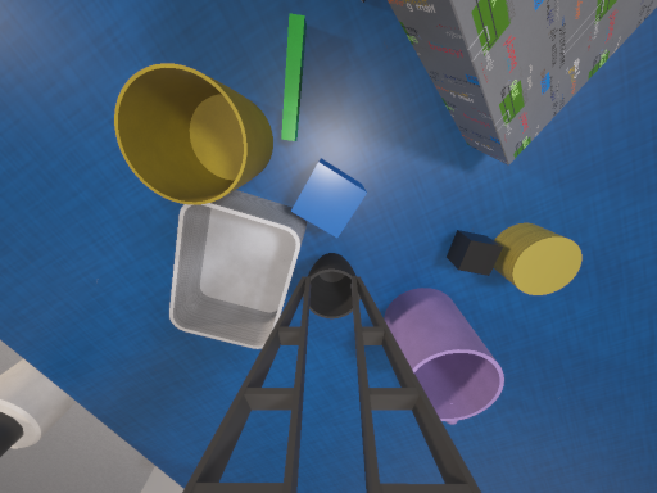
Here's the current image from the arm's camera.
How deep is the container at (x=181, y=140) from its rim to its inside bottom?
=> 7.0cm
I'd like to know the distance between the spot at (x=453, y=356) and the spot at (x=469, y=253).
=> 10.6cm
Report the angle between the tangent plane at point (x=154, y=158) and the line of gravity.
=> 1°
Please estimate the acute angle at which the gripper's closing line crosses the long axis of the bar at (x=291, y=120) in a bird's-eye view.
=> 82°
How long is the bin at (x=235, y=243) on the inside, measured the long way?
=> 10.9cm
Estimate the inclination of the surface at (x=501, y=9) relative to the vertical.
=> 51°
